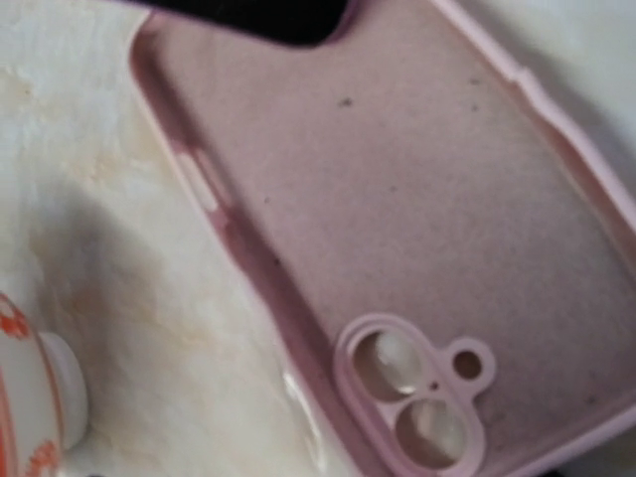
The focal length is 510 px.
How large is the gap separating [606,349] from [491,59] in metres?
0.061

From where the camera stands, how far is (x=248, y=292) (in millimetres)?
131

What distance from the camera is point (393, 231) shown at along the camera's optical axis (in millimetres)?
110

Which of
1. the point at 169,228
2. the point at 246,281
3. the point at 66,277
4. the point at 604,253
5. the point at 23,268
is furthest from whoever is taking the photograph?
the point at 23,268

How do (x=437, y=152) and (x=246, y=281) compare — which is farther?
(x=246, y=281)

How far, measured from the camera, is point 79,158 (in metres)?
0.186

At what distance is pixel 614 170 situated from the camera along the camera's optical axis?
0.087 metres

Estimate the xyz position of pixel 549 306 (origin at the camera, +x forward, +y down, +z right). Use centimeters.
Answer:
(9.2, 1.3, 4.5)

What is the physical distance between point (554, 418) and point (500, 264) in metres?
0.032

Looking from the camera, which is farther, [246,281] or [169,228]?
[169,228]

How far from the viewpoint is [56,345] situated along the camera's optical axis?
0.616ft

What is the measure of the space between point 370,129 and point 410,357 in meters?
0.052

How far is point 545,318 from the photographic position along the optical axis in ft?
0.302

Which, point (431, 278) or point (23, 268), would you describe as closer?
point (431, 278)

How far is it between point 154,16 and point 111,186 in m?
0.061

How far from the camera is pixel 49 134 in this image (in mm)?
201

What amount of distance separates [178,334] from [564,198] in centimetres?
11.6

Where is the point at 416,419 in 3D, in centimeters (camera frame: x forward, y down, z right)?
(10.8, 4.0, 2.3)

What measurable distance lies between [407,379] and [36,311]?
6.94 inches

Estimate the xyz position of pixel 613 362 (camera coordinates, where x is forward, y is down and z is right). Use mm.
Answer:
(85, 23, 56)

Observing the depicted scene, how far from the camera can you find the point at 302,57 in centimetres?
12.4

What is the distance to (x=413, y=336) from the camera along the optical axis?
0.351 ft

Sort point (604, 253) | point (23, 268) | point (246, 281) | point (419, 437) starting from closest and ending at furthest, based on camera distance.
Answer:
point (604, 253) → point (419, 437) → point (246, 281) → point (23, 268)
